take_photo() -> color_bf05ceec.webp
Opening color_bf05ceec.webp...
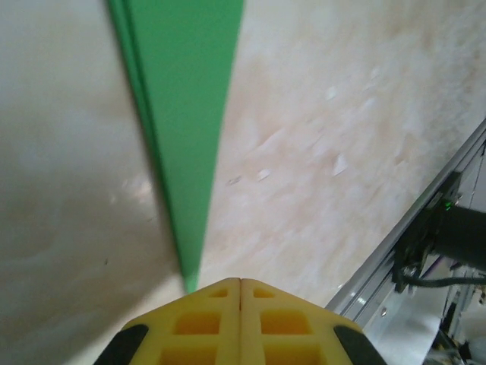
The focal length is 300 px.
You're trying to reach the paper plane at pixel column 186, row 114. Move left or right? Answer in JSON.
{"result": "left"}
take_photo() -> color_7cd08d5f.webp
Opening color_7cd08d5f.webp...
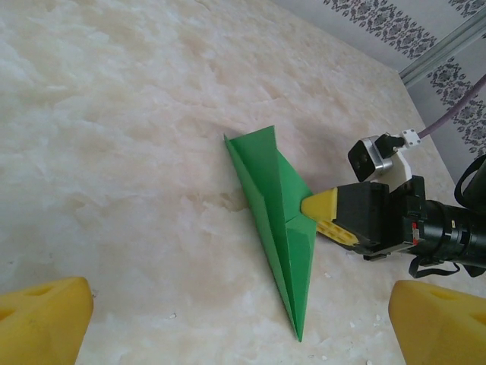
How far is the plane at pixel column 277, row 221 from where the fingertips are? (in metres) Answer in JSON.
{"result_m": 0.177}
